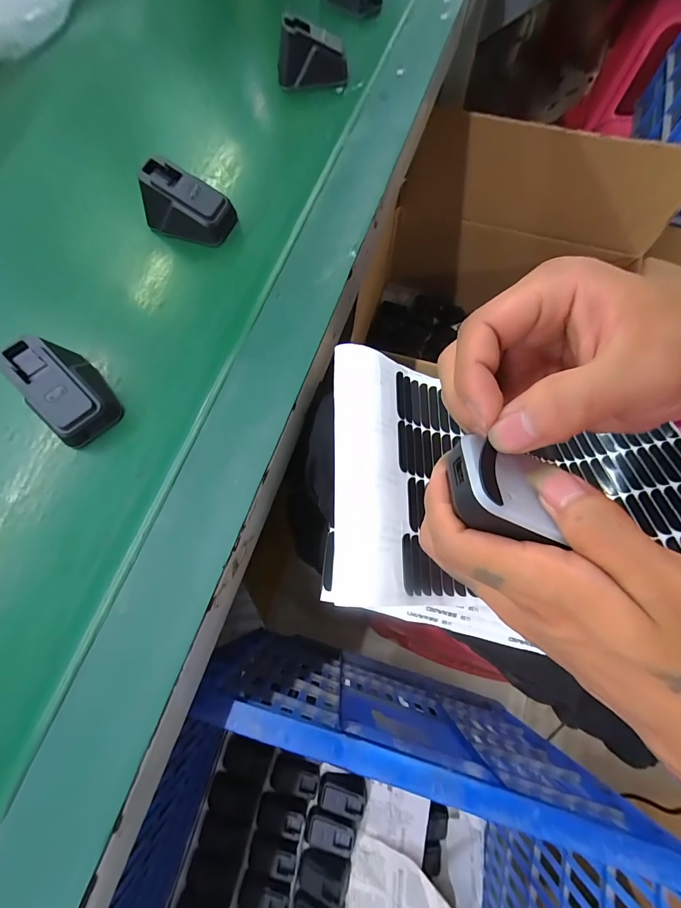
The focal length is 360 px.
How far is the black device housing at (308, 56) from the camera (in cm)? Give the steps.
Opposite edges: (296, 15), (296, 89)
Physical size ≈ 7.3 cm
Apparent size = 89 - 15 = 74 px
Distance = focal length × physical size / apparent size = 360 × 7.3 / 74 = 35.5 cm
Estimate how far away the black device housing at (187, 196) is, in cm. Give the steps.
Opposite edges: (138, 174), (232, 229)
Physical size ≈ 8.8 cm
Apparent size = √((232 - 138)² + (229 - 174)²) = 109 px
Distance = focal length × physical size / apparent size = 360 × 8.8 / 109 = 29.1 cm
